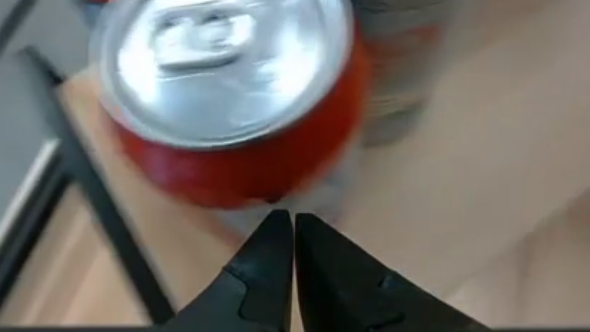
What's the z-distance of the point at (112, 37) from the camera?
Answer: 93 millimeters
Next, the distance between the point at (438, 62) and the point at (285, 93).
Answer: 91 millimeters
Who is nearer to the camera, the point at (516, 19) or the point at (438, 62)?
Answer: the point at (438, 62)
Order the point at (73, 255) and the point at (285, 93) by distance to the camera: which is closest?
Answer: the point at (285, 93)
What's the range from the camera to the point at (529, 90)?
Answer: 215 millimeters
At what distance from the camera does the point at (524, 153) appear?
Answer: 205 millimeters
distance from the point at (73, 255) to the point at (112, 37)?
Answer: 309 millimeters
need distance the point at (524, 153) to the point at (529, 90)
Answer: 31 millimeters
